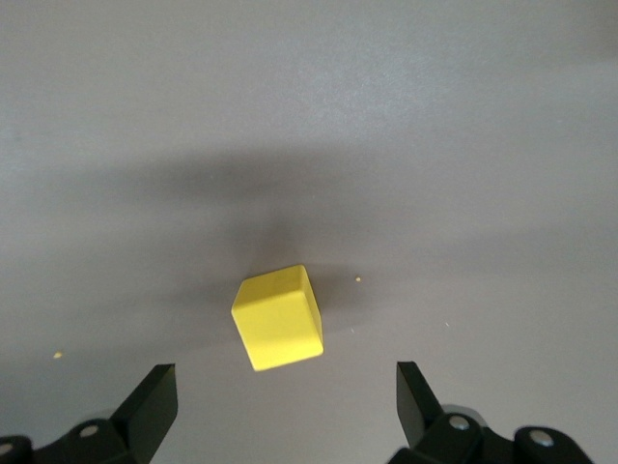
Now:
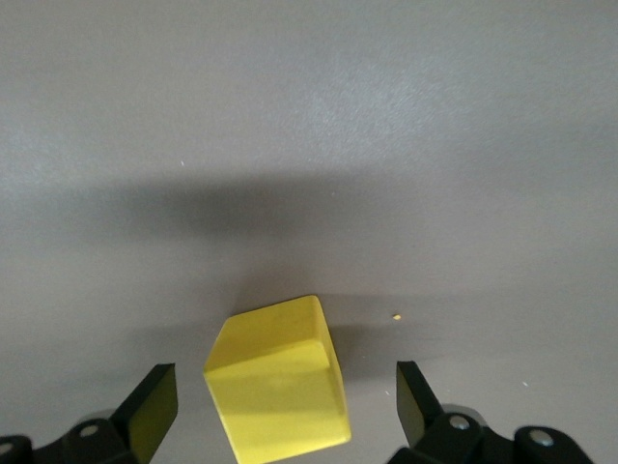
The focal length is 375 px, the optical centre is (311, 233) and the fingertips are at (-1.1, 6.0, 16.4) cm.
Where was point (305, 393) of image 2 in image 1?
[295, 323]
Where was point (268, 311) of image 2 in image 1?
[270, 276]
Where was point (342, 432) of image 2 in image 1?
[317, 347]
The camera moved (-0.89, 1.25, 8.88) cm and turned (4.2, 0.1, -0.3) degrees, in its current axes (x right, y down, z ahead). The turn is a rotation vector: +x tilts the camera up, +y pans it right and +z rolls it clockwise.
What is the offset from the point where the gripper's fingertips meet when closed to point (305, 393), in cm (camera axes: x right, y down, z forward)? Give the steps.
Same point in image 1: (295, 323)
Lens distortion: small
With the camera's turn undone = (295, 323) rotated by (-4.2, -0.1, 0.3) degrees = (293, 353)
Parallax in y = 353 - 393 = -40 px
Pixels from centre = 353 - 233 = 120 px
Depth = (focal length * move down - pixels from centre * move ahead) / parallax = (375 * 1.25 - 120 * 8.88) / (-40) = (468.75 - 1065.6) / (-40) = -596.85 / (-40) = 14.9 cm
Right of the camera = (x - centre x) * depth / focal length = (305 - 311) * 14.9 / 375 = -0.2 cm
Down from the camera = (y - centre y) * depth / focal length = (393 - 233) * 14.9 / 375 = 6.4 cm
From the fingertips = (right, down, depth) - fingertips = (-0.2, 6.4, 14.9) - (-1.1, 6.0, 16.4) = (0.9, 0.4, -1.5) cm
Would the fingertips close on that exact spot? yes
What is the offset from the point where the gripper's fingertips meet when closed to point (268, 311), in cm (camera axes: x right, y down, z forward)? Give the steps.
Same point in image 1: (270, 276)
Lens distortion: small
With the camera's turn undone = (270, 276) rotated by (-4.2, -0.1, 0.3) degrees = (269, 304)
Parallax in y = 304 - 311 = -7 px, too small to triangulate
Depth: about 18.3 cm
Right of the camera = (x - centre x) * depth / focal length = (268 - 311) * 18.3 / 375 = -2.1 cm
Down from the camera = (y - centre y) * depth / focal length = (311 - 233) * 18.3 / 375 = 3.8 cm
From the fingertips = (right, down, depth) - fingertips = (-2.1, 3.8, 18.3) - (-1.1, 6.0, 16.4) = (-1.0, -2.2, 1.9) cm
Would the fingertips close on that exact spot? no
